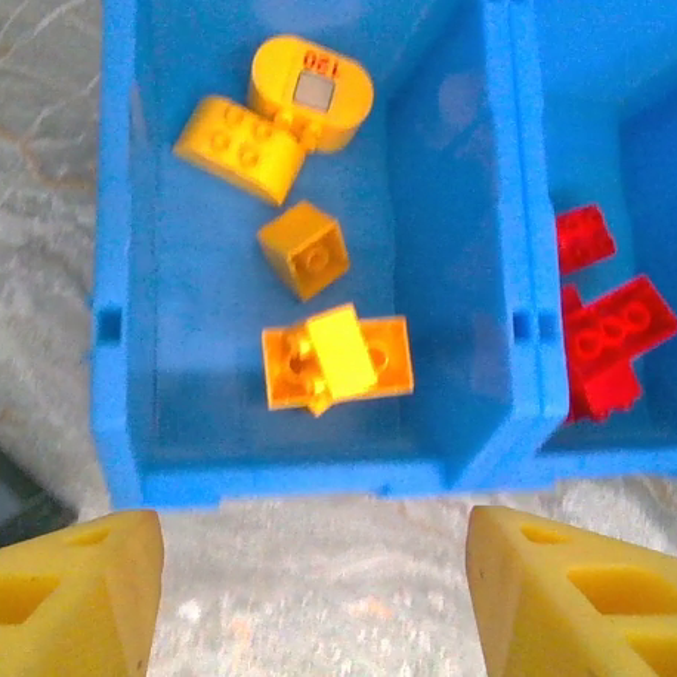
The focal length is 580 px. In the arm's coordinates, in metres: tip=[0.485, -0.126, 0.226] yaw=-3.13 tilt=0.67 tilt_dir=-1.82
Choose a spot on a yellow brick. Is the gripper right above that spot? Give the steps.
Yellow brick: at (226, 138)
Spot straight below the gripper: (238, 478)
Offset right in the image: about -0.008 m
Offset up in the image: about 0.163 m
Image right, in the arm's axes = (cos(yaw), sin(yaw)) = (cos(-3.13), sin(-3.13)) = (-1.000, -0.012)
Image up, in the arm's axes = (-sin(yaw), cos(yaw)) = (0.012, -1.000)
Move = offset right * image right + offset up * image up = -0.008 * (-1.000, -0.012) + 0.163 * (0.012, -1.000) = (0.010, -0.163) m
Target = tip + move = (0.485, -0.126) + (0.010, -0.163) = (0.495, -0.289) m
Distance to move = sqrt(0.010^2 + (-0.163)^2) = 0.163 m
Lined up (within 0.02 m)? 0.163 >= 0.02, so no
